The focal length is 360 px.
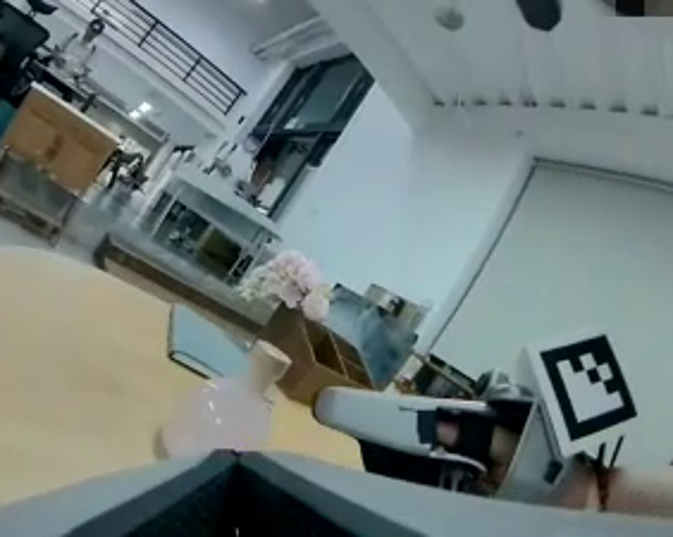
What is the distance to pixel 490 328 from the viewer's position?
2.656 m

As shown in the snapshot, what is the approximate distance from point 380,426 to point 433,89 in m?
3.762

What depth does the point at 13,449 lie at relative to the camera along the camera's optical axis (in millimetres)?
122

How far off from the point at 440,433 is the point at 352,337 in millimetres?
2174

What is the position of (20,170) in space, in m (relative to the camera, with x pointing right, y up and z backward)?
(-1.924, 0.646, -1.641)

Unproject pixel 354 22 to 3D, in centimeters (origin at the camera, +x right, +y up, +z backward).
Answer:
(24.5, 206.3, -278.0)

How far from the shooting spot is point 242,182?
12.318 feet

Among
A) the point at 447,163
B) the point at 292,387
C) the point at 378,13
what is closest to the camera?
the point at 292,387

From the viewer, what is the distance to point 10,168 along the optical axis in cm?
159.6

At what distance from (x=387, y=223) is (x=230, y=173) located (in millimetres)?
1704

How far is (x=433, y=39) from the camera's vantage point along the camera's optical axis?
108.71 inches

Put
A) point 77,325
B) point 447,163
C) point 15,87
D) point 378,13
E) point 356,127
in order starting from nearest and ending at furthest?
1. point 77,325
2. point 15,87
3. point 378,13
4. point 447,163
5. point 356,127

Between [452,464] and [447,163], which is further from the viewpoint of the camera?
[447,163]

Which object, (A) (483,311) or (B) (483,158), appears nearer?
(A) (483,311)

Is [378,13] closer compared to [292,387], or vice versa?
[292,387]

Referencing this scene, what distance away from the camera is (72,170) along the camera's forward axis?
1.617m

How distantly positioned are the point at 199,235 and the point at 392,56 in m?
2.719

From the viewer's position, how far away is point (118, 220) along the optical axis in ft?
7.122

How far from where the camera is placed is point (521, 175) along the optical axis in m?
2.930

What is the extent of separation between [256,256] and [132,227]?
1.732 meters

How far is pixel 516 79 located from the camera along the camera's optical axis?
270.9 cm

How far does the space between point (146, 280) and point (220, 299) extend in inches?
24.84

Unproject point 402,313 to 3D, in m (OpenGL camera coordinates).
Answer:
(0.505, -0.342, -2.812)
